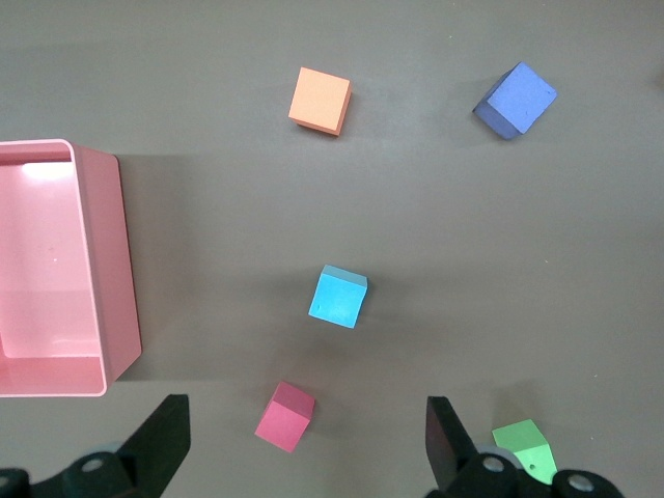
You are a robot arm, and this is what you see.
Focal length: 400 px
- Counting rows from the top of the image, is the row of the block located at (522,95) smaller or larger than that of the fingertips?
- Smaller
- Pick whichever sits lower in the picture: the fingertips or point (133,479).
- Point (133,479)
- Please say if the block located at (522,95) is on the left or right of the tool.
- Right
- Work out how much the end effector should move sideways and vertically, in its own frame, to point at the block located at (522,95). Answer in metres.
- Right by 0.23 m and up by 0.22 m
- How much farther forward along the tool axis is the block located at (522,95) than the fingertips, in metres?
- 0.32 m
